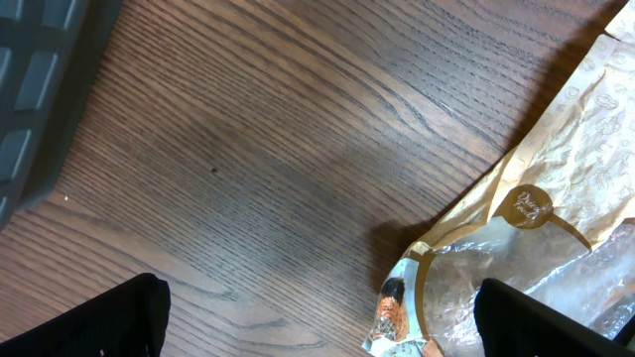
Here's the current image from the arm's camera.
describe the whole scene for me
A camera looks down at a brown wood-grain surface. A crinkled tan paper bag with a clear window lies on the right, and part of a dark grey slotted plastic item shows at the upper left. Two black gripper fingers poke in from the bottom edge.
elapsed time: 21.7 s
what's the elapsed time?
The elapsed time is 21.7 s.
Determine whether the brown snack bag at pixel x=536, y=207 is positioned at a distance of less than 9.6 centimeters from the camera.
no
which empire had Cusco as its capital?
Cusco was the capital of the Inca Empire.
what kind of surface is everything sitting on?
It's a brown surface with a visible wood grain.
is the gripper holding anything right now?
No, the fingers are apart with nothing gripped between them.
